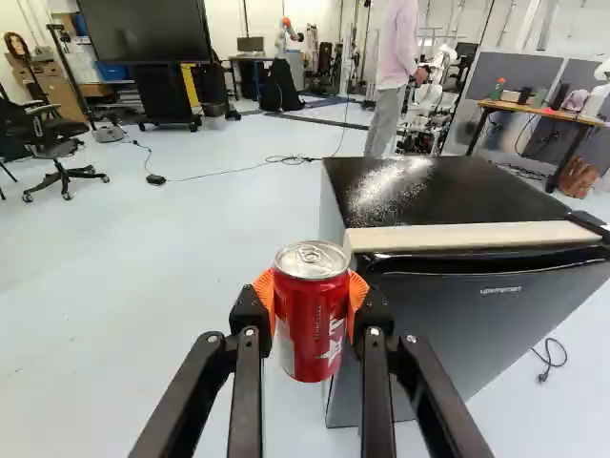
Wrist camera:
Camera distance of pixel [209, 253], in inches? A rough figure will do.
Depth: 58 in.
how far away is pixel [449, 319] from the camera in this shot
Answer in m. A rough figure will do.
Pixel [449, 319] sits about 0.41 m away.
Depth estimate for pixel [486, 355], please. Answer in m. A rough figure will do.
Roughly 0.52 m.
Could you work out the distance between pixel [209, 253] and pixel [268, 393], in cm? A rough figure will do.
Roughly 93 cm.
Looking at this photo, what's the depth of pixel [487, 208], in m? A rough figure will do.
I'd say 0.43 m.
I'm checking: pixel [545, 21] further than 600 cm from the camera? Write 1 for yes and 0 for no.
0
